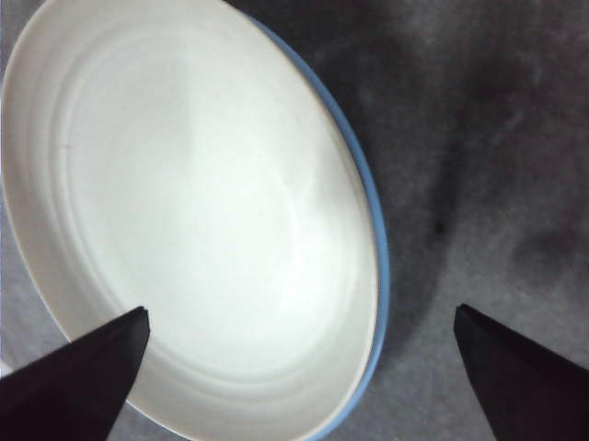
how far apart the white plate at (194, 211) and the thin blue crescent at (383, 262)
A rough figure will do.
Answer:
10 cm
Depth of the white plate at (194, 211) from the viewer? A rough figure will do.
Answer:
20 cm
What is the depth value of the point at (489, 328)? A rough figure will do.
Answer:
10 cm
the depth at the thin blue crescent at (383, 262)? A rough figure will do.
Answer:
15 cm
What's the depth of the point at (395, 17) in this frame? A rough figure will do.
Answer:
14 cm
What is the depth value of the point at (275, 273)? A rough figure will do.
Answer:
19 cm
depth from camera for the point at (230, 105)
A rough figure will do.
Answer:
17 cm
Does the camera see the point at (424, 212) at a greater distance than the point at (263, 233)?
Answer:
No
